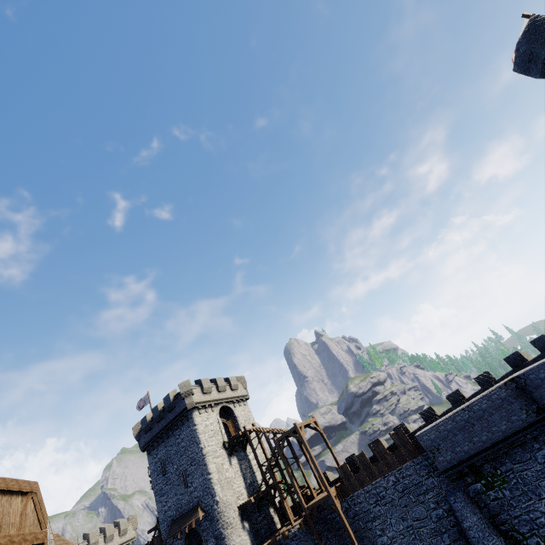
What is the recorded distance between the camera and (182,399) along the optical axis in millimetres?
31969

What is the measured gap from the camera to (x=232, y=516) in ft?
85.0

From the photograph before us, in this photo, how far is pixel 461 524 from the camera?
18766 millimetres

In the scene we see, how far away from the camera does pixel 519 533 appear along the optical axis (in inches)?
689

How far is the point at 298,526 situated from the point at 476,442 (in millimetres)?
17133

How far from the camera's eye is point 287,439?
28.7 meters

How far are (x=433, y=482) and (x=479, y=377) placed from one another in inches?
365

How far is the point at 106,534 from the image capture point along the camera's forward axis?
1565 inches

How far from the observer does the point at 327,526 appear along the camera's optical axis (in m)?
23.7

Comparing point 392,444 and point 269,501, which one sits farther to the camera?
point 269,501

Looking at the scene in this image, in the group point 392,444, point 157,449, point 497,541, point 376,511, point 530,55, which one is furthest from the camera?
point 157,449

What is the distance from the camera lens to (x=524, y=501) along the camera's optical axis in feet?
58.1

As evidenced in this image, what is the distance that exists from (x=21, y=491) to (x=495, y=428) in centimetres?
2645

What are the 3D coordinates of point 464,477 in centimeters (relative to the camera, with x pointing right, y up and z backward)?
(1383, -1475, -1962)

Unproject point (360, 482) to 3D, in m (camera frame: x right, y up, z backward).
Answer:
(7.50, -17.86, -23.19)

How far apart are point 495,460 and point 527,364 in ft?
26.0

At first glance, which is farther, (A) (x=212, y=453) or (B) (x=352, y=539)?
(A) (x=212, y=453)

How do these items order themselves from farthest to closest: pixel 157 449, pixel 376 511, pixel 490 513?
pixel 157 449 > pixel 376 511 > pixel 490 513

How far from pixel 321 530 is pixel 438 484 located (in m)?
11.0

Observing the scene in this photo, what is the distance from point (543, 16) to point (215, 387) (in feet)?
131

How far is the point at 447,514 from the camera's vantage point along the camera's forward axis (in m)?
19.6

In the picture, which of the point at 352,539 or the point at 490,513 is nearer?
the point at 490,513

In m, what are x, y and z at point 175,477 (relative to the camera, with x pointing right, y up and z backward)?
(-10.79, -22.86, -30.42)
